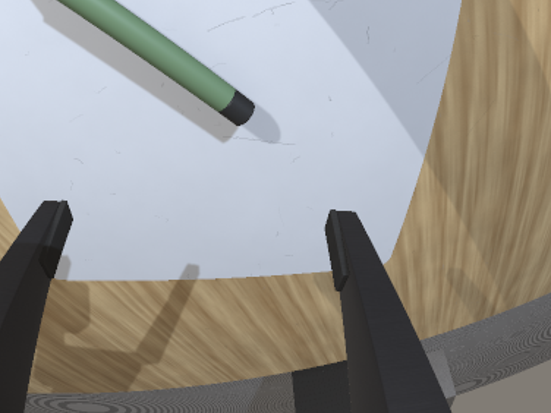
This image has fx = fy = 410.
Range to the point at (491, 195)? 11.3 inches
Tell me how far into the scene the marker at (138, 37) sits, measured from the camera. 6.4 inches
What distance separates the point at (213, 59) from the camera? 7.4 inches
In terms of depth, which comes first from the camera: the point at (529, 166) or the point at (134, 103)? the point at (134, 103)
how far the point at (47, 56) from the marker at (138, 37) 2.2 inches
